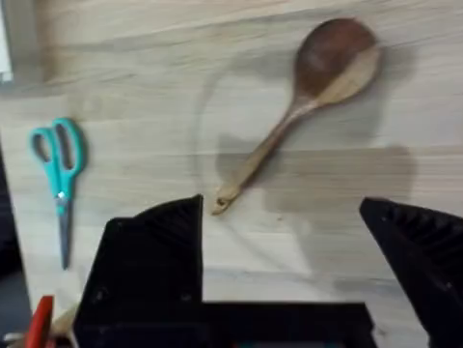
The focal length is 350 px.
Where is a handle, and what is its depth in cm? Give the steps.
Pixel: (299, 109)
Endpoints: (212, 209), (306, 102)
Apparent size = sqrt((306 - 212)**2 + (209 - 102)**2) = 142 px
True size ~ 15.3 cm
Depth = focal length * true size / apparent size = 350 * 15.3 / 142 = 37.7 cm
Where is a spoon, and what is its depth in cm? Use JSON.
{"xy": [338, 54], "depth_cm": 33.3}
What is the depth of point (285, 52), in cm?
35.5
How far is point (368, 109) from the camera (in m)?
0.343
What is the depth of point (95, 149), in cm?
44.2
